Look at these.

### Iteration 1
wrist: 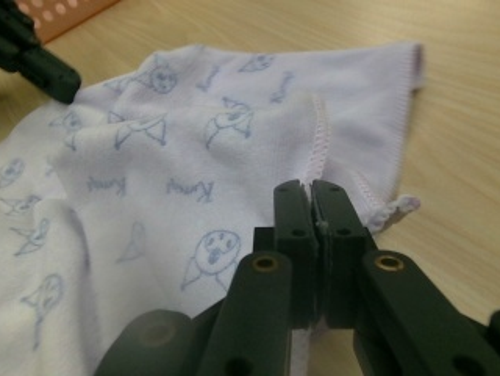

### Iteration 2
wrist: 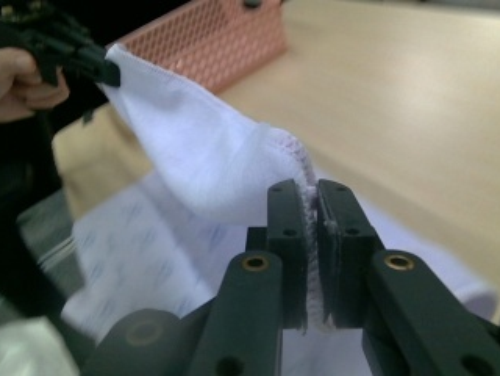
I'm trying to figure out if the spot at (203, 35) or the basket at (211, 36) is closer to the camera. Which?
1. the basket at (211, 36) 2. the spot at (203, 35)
1

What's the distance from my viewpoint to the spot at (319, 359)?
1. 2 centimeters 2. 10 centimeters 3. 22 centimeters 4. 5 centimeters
3

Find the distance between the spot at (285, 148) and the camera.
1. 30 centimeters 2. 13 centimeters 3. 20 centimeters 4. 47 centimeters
2

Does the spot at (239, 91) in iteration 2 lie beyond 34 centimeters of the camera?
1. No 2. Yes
2

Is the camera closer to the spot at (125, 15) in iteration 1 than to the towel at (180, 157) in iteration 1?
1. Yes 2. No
2

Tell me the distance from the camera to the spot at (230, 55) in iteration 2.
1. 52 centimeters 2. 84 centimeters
1

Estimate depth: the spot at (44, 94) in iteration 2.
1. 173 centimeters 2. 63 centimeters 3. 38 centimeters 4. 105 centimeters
3

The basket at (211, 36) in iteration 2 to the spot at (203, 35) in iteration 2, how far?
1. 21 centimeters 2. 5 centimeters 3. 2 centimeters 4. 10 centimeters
1

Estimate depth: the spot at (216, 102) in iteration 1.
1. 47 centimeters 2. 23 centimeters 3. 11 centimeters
2

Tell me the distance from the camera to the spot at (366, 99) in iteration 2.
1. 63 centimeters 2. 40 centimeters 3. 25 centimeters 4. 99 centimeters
2

